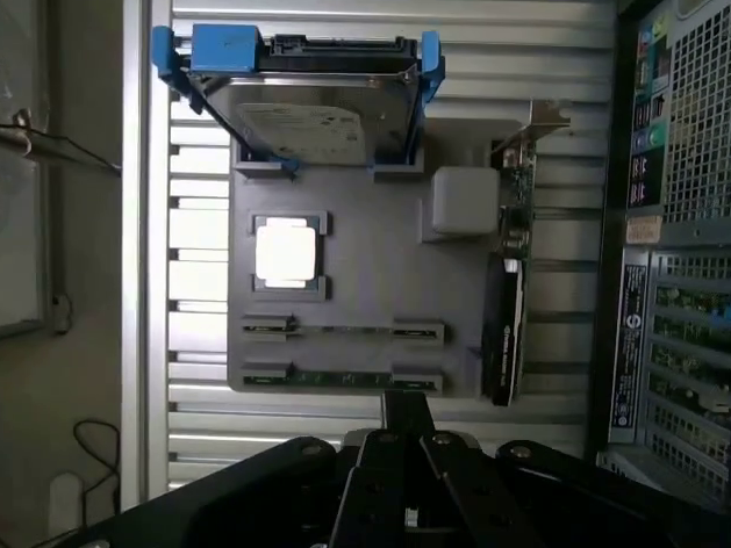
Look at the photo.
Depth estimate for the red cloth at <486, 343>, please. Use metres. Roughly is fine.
No red cloth visible
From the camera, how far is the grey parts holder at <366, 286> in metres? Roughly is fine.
0.34
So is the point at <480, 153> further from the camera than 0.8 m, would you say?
Nope
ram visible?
Yep
